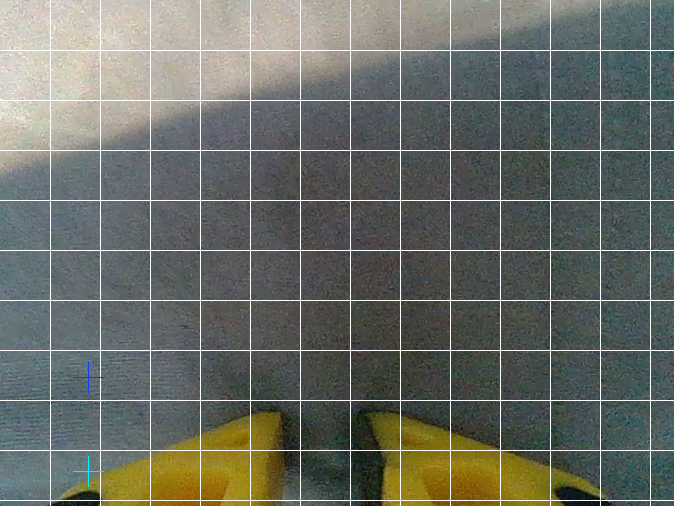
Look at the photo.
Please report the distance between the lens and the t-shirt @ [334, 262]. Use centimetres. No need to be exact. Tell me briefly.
Roughly 8 centimeters from the viewpoint.
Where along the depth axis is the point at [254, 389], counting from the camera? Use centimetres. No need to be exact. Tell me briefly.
About 9 centimeters from the camera.
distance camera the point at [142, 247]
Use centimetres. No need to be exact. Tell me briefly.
About 8 centimeters from the camera.
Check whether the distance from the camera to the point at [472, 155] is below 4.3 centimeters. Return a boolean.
False
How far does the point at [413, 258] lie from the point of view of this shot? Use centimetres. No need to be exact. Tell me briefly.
It's about 7 centimeters away.
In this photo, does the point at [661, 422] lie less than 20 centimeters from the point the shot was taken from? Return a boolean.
True
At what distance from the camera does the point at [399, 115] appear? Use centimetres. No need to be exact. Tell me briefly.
7 centimeters.
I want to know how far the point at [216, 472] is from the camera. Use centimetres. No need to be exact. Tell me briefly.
Approximately 7 centimeters.
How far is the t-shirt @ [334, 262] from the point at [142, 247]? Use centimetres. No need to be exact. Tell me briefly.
3 centimeters
